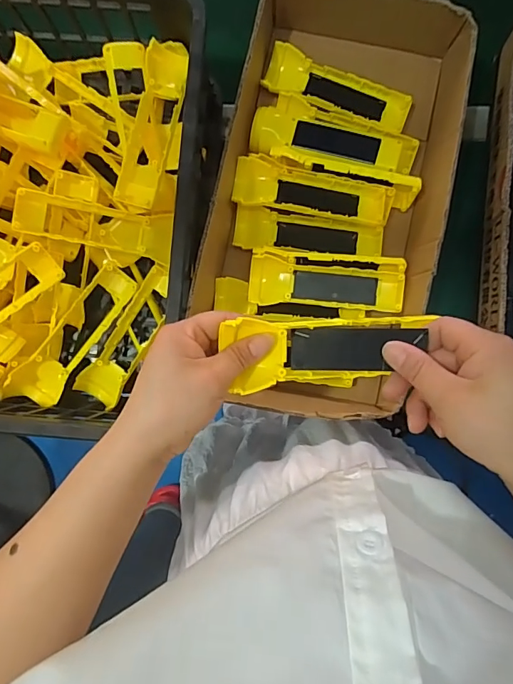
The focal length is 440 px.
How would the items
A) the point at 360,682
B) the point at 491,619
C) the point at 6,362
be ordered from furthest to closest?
the point at 6,362
the point at 491,619
the point at 360,682

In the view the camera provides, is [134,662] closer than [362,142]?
Yes

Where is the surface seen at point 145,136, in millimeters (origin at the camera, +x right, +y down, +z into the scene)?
(-117, -218, 471)

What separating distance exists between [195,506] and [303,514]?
0.26 m

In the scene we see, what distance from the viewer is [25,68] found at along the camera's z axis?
0.49m

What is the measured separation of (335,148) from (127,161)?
0.23 m

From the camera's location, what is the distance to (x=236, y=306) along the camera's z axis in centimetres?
49.5

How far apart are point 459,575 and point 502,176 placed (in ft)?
1.23

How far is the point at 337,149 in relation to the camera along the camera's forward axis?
0.50 metres

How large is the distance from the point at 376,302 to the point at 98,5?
403 millimetres

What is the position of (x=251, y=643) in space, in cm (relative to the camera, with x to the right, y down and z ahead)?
(-0.2, 12.6, 18.5)

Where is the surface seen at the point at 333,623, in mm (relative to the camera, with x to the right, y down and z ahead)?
(33, 121, 191)

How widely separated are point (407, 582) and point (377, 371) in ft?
0.49

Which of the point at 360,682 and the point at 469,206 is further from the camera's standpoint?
the point at 469,206

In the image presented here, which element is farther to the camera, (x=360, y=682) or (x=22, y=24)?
(x=22, y=24)

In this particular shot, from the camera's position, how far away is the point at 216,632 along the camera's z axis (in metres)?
0.19

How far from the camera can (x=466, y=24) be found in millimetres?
460

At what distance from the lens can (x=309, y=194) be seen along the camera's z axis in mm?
496

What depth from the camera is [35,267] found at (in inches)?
17.53

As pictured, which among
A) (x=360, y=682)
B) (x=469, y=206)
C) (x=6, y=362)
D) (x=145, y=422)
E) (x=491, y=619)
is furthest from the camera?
(x=469, y=206)

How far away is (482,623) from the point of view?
198mm

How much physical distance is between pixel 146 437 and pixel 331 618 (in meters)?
0.14

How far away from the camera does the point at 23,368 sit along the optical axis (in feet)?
1.54
